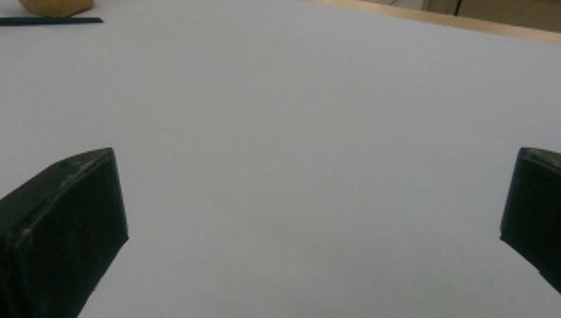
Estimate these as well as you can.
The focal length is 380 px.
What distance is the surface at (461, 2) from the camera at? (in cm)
138.4 cm.

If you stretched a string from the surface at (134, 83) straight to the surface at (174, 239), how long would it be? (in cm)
17.5 cm.

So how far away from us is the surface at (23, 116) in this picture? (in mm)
275 mm.

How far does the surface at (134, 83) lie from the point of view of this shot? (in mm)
312 mm.

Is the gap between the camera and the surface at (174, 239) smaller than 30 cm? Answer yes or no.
Yes.

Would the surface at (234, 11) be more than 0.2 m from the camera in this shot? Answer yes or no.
Yes.

